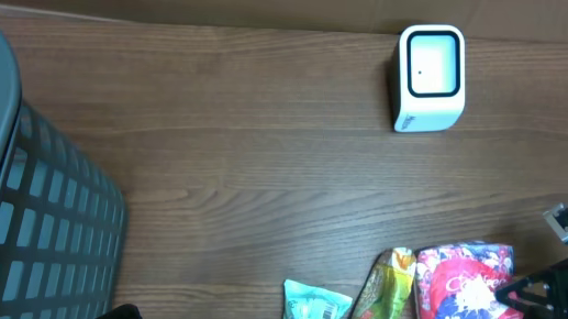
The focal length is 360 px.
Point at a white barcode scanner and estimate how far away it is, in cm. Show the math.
Position in the image: (426, 73)
Endpoints: (426, 25), (426, 131)
Span in the image = 131 - 25 = 106 px
Physical span: about 13.9 cm
Distance = focal length * physical span / span in the image = 360 * 13.9 / 106 = 47.2 cm
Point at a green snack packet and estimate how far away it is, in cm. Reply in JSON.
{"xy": [382, 298], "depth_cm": 42.8}
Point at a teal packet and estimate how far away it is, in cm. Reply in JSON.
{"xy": [316, 306], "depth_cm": 43.2}
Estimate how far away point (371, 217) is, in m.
0.49
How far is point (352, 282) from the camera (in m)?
0.47
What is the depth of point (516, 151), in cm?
53.6
